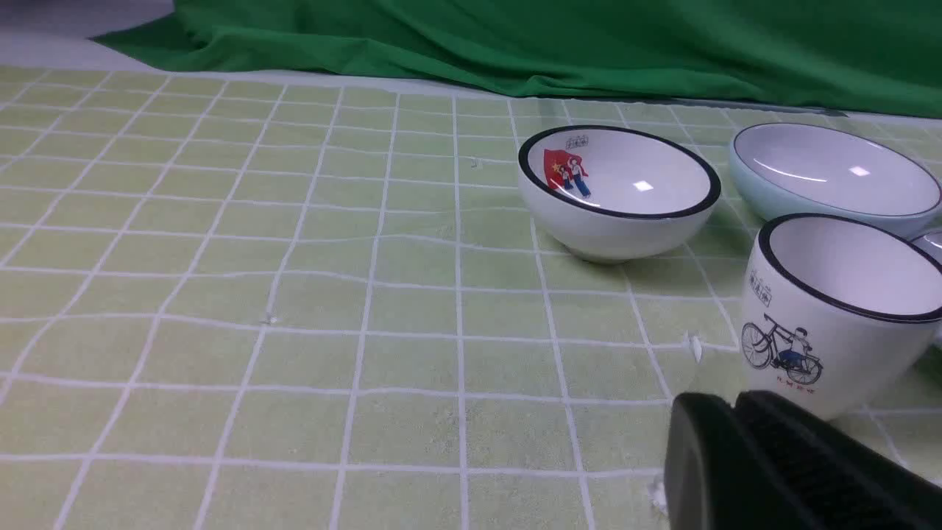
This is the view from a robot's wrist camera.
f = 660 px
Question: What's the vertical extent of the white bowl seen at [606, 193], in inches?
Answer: As it sits, the white bowl seen at [606, 193] is 2.0in tall.

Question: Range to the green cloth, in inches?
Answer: Along the camera's viewing axis, the green cloth is 23.6in out.

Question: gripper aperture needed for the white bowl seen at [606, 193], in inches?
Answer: Edge to edge, the white bowl seen at [606, 193] spans 4.2in.

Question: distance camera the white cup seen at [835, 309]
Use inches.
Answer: Along the camera's viewing axis, the white cup seen at [835, 309] is 9.7in out.

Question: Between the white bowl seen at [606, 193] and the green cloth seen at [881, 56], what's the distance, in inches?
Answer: The straight-line distance between the white bowl seen at [606, 193] and the green cloth seen at [881, 56] is 14.4in.

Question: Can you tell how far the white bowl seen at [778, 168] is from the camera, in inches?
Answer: The white bowl seen at [778, 168] lies at roughly 17.7in from the camera.

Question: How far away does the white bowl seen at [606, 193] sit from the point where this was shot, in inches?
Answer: The z-distance from the camera to the white bowl seen at [606, 193] is 16.5in.

